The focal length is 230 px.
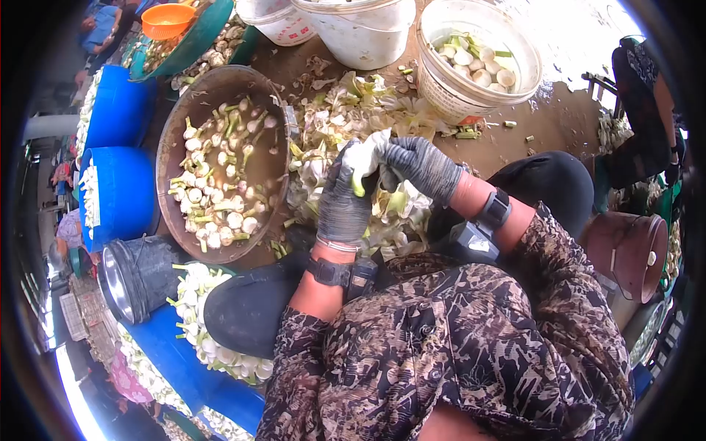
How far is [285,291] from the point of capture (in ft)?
1.323

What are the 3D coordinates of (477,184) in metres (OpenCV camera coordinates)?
(0.151, -0.050, 0.247)

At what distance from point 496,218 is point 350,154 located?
20.6 cm

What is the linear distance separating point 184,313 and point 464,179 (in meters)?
0.947

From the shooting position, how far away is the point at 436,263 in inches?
13.25

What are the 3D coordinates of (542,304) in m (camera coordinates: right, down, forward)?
(0.230, 0.097, 0.191)

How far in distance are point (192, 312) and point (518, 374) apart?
2.983 feet

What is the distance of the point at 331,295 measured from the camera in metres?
0.334

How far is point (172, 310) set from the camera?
2.022 ft

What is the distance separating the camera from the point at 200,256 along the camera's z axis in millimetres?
628

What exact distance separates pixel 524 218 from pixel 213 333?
526 millimetres

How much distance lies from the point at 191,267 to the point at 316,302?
0.597 metres

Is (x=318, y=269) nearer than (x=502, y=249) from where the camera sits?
No

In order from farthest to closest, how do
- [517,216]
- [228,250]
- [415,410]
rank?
[228,250] > [517,216] > [415,410]

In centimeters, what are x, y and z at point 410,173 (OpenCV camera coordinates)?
(6.7, -6.2, 26.1)

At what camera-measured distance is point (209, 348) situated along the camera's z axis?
0.553 meters

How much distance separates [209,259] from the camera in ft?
2.042

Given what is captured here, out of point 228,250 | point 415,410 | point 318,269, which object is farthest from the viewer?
point 228,250

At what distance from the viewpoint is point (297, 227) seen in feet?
2.292

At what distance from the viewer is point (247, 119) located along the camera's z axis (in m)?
0.629

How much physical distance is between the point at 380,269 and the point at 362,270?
5.8 centimetres

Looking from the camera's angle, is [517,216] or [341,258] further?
[341,258]

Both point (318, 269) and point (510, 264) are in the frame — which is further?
point (318, 269)
